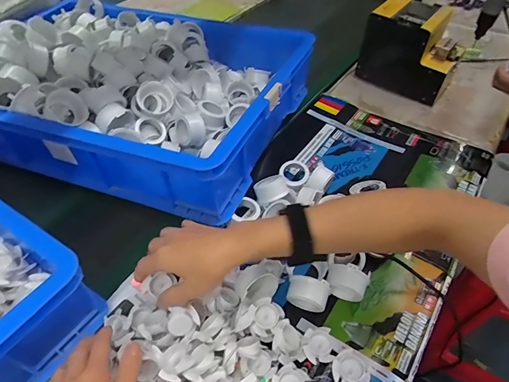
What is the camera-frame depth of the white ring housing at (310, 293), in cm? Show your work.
Edges: (287, 289), (328, 298)
Physical size across the view ≈ 5.0 cm
Size in the image = √((328 - 287)² + (298 - 289)²) = 42 px
Focal length ≈ 350 px
Depth = focal length · physical size / size in the image = 350 · 5.0 / 42 = 41.7 cm
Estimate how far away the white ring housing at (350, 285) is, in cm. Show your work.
Edges: (326, 280), (370, 280)
Physical size across the view ≈ 5.4 cm
Size in the image = 370 - 326 = 44 px
Depth = focal length · physical size / size in the image = 350 · 5.4 / 44 = 43.0 cm
